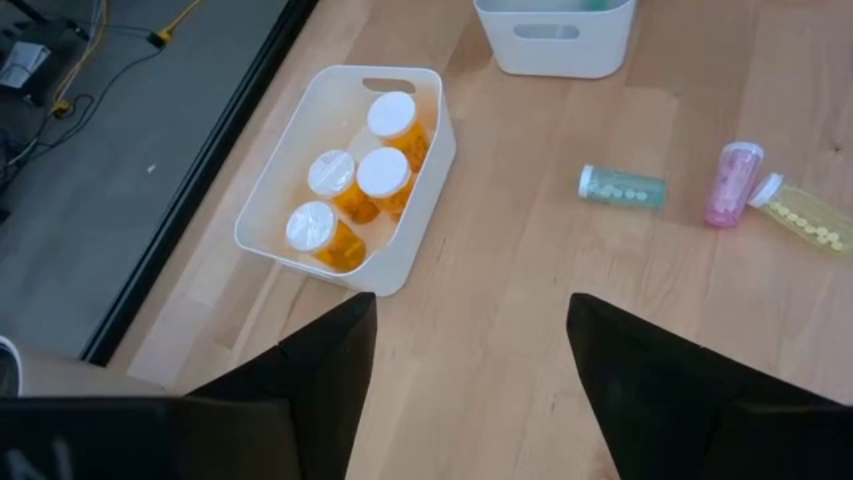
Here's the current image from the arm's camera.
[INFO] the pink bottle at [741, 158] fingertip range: 32 cm
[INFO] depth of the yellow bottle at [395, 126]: 38 cm
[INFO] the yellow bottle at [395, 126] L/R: left
